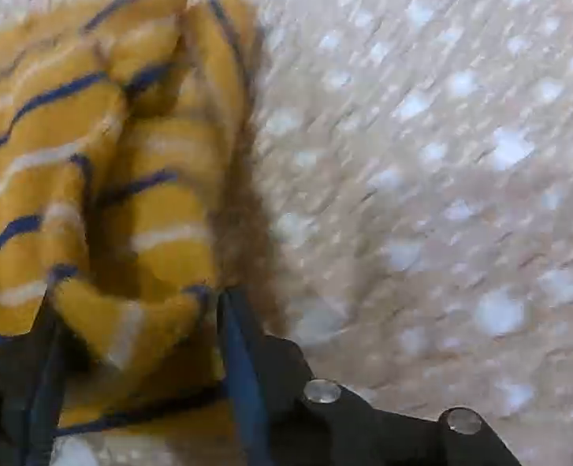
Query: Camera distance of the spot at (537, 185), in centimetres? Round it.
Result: It's about 17 cm away.
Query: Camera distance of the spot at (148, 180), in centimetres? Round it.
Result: It's about 14 cm away.
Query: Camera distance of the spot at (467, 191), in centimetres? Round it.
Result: It's about 18 cm away.
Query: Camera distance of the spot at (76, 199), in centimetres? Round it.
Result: It's about 12 cm away.
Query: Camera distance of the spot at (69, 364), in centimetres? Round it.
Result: It's about 10 cm away.
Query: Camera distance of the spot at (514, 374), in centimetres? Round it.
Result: It's about 14 cm away.
